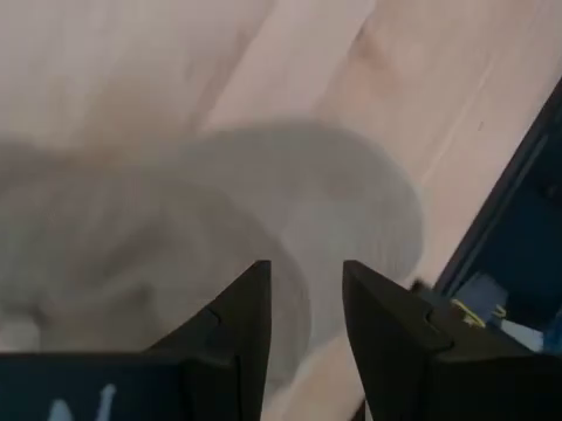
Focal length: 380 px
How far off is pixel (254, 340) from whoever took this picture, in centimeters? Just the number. 7.5
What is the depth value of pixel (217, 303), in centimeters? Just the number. 7.8
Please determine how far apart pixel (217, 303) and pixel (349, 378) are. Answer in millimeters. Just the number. 232
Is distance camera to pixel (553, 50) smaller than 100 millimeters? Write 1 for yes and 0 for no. 0
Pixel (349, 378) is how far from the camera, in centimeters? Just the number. 27.5
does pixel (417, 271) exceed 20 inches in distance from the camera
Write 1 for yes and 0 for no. 0
